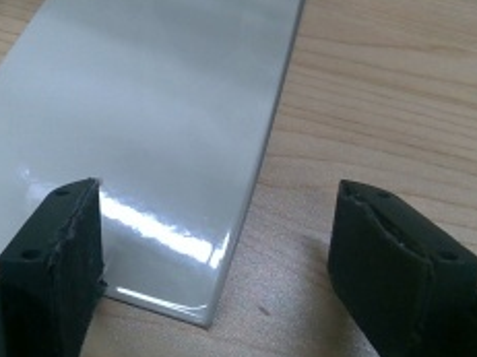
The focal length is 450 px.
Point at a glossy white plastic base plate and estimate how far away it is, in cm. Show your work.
Pixel: (129, 98)
Edges: (1, 66), (263, 149)
Size in the image = √((263 - 1)² + (149 - 66)²) = 275 px
Physical size ≈ 8.6 cm
Depth = focal length · physical size / size in the image = 450 · 8.6 / 275 = 14.1 cm
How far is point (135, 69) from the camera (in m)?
0.14
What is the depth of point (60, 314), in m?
0.07
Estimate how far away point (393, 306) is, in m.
0.07
